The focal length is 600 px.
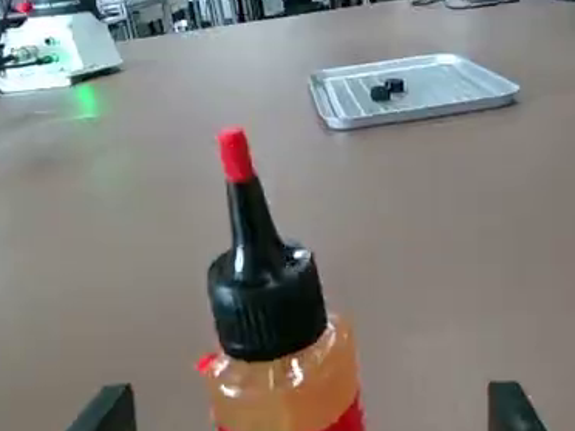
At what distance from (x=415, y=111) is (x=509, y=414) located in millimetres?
457

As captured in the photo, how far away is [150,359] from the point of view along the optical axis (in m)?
0.279

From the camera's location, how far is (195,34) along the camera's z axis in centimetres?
165.1

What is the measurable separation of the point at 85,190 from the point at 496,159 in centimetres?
33.3

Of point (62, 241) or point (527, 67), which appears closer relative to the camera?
point (62, 241)

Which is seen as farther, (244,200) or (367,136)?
(367,136)

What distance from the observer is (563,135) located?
45.5 centimetres

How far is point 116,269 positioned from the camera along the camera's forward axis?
0.370 m

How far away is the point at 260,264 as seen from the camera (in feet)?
0.373

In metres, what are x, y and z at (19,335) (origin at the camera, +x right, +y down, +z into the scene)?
(-0.133, 0.060, 0.318)

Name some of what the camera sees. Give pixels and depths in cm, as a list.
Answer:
- upright oil bottle (282, 396): 11.6 cm

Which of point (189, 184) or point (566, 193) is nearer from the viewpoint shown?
point (566, 193)

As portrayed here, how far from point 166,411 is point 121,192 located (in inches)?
11.14

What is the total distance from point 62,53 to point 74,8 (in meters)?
0.083

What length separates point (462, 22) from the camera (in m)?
1.132

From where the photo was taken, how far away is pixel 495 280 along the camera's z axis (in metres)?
0.287

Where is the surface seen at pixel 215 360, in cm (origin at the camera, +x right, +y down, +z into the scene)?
(-1.4, 2.9, 12.5)

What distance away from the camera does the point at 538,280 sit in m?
0.280
